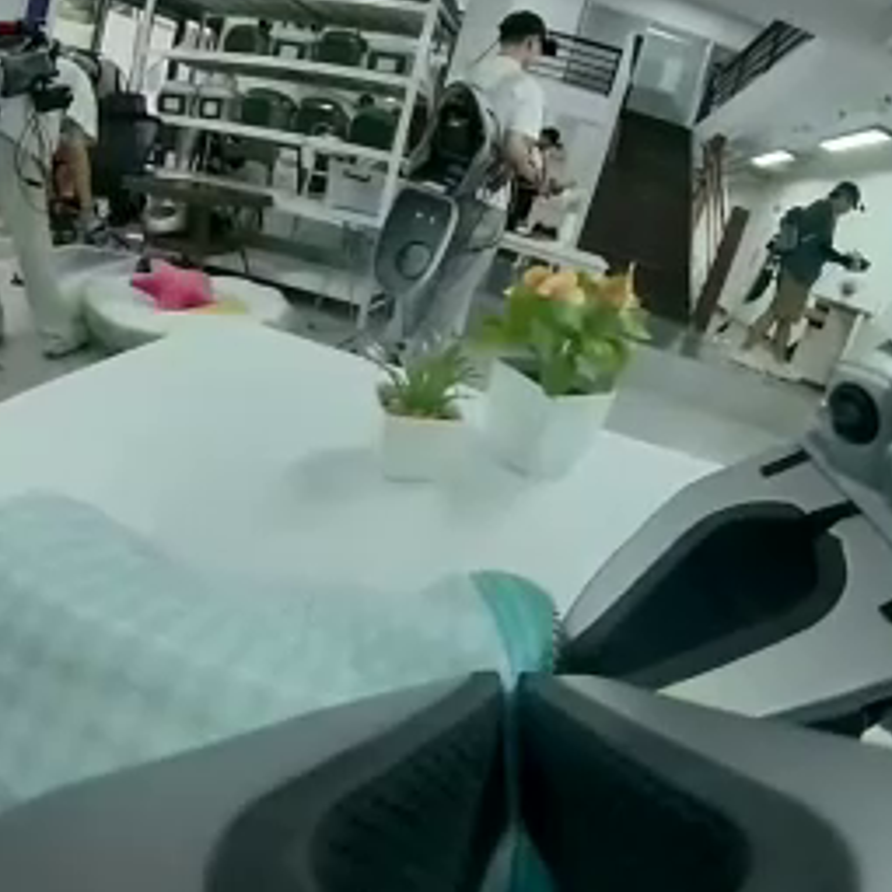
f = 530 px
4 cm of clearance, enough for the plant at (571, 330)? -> No
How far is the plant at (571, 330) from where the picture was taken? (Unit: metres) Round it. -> 0.33 m
